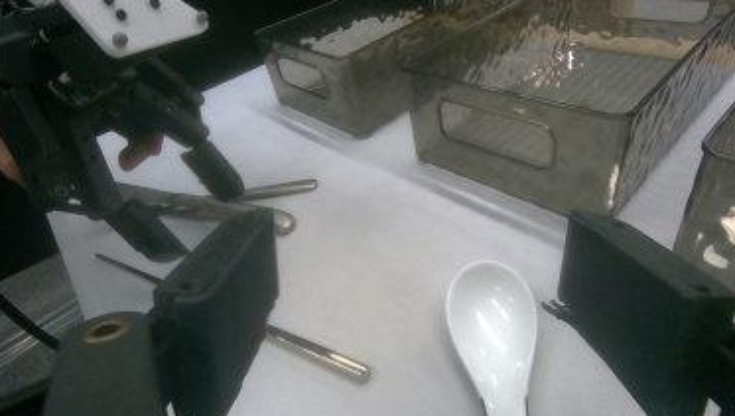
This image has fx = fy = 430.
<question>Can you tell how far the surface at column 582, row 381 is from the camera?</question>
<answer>Roughly 18.6 cm.</answer>
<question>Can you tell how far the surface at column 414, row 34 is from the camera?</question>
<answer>Roughly 36.9 cm.</answer>
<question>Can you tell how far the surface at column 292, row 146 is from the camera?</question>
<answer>Roughly 39.5 cm.</answer>
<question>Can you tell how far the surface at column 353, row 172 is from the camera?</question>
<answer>Roughly 34.5 cm.</answer>
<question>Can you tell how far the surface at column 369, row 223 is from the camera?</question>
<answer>Roughly 29.4 cm.</answer>
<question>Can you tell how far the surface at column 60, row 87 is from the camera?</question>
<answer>Roughly 20.5 cm.</answer>
